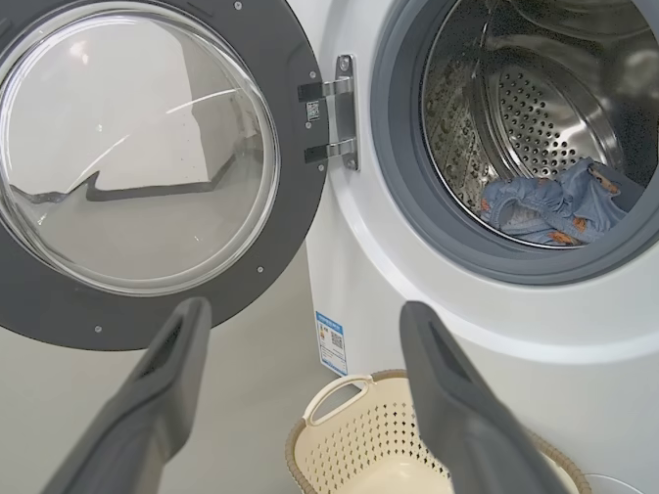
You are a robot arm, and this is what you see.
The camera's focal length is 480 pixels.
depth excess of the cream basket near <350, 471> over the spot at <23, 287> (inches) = 6.5
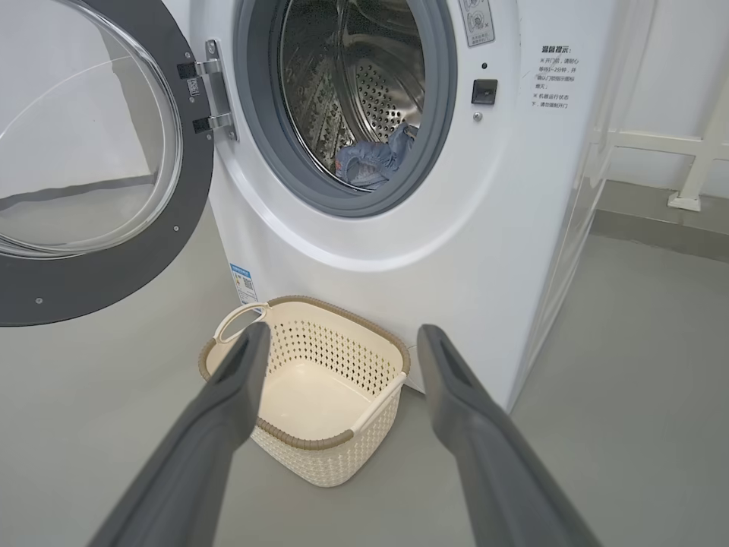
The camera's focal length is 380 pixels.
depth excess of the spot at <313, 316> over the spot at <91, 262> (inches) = 6.4
